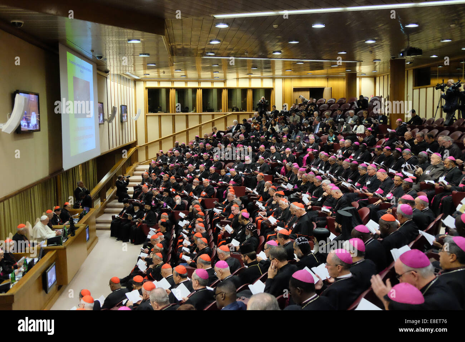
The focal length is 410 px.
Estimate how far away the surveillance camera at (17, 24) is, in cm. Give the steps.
Edges: (10, 22), (23, 24)
Actual span ~ 22.5 cm
Apparent span = sqrt((23 - 10)**2 + (24 - 22)**2) = 13 px
Distance from the camera = focal length * actual span / apparent span = 410 * 22.5 / 13 = 709.6 cm
